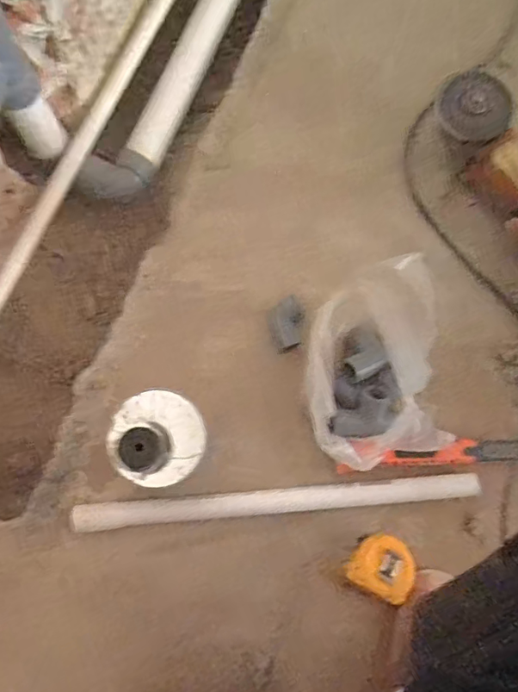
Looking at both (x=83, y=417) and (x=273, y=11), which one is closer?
(x=83, y=417)

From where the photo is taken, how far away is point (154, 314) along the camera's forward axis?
0.650 m

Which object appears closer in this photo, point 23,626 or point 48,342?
point 23,626

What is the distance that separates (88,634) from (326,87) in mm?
730

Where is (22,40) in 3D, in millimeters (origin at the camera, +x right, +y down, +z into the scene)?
(-262, -339, 594)

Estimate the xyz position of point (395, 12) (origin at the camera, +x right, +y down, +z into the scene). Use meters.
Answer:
(0.188, -0.459, 0.726)

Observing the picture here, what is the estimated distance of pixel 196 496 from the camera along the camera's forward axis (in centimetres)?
59.7

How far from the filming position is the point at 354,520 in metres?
0.589

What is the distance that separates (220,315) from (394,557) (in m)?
0.342

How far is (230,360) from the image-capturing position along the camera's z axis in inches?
25.28

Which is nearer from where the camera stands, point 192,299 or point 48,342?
point 192,299

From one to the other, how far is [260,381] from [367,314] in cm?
15.8

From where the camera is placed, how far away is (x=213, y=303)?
2.131 ft

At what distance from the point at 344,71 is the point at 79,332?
0.509 meters

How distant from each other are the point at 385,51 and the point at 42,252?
53.7 cm

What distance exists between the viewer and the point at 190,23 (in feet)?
2.447

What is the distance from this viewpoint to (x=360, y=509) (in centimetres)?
59.2

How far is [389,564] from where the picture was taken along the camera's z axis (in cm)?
54.8

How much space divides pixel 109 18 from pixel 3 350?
0.460m

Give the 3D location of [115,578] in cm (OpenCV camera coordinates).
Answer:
(-16.3, 26.4, 58.7)

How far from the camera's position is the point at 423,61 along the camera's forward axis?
708mm
